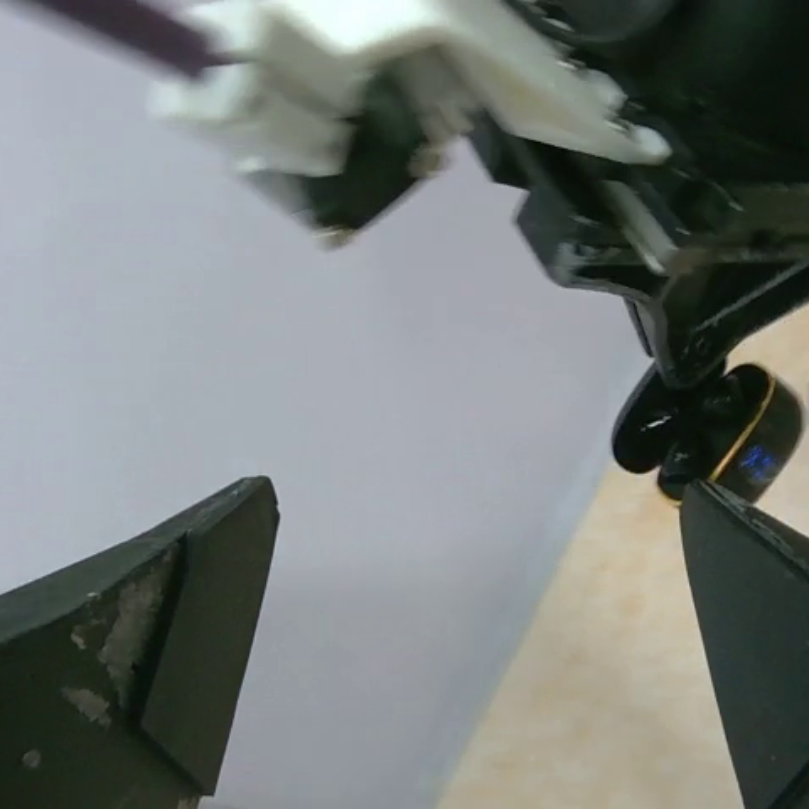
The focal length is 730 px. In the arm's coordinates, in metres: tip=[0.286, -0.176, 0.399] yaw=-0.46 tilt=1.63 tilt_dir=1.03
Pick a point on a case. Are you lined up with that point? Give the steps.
Case: at (710, 437)
Spot straight below the gripper: right of the picture
Error right in the picture ≈ 0.001 m
Error up in the picture ≈ 0.065 m
Picture right, in the arm's axes = (cos(yaw), sin(yaw)) = (cos(-0.46), sin(-0.46)) = (0.896, -0.444)
Picture up, in the arm's axes = (-sin(yaw), cos(yaw)) = (0.444, 0.896)
Move = error right · picture right + error up · picture up = 0.001 · (0.896, -0.444) + 0.065 · (0.444, 0.896) = (0.030, 0.058) m
Goal = tip + move = (0.286, -0.176) + (0.030, 0.058) = (0.316, -0.118) m
Length of the move = √(0.030² + 0.058²) = 0.065 m
Lined up (within 0.02 m)? 0.065 ≥ 0.02, so no
